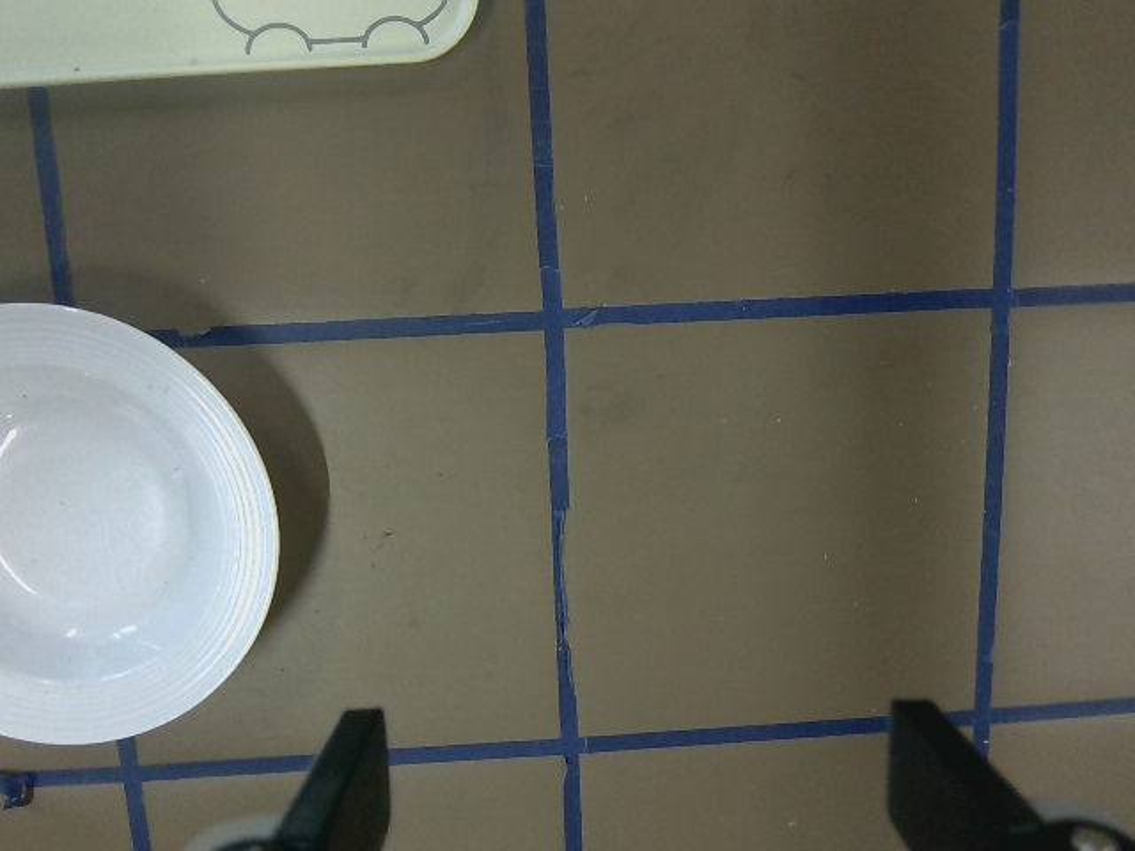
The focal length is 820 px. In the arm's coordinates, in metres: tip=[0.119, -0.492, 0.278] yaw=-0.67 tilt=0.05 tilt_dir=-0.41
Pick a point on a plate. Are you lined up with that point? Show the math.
Plate: at (139, 532)
Where the gripper would land: (571, 482)
Offset right in the picture: about -0.226 m
Offset up in the picture: about -0.019 m
Picture right, in the arm's axes = (cos(yaw), sin(yaw)) = (cos(-0.67), sin(-0.67)) = (0.784, -0.621)
Picture up, in the arm's axes = (-sin(yaw), cos(yaw)) = (0.621, 0.784)
Move = offset right * picture right + offset up * picture up = -0.226 * (0.784, -0.621) + (-0.019) * (0.621, 0.784) = (-0.189, 0.125) m
Goal = tip + move = (0.119, -0.492) + (-0.189, 0.125) = (-0.070, -0.367) m
Length of the move = sqrt((-0.189)^2 + 0.125^2) = 0.227 m
Lined up (within 0.02 m)? 0.227 >= 0.02, so no
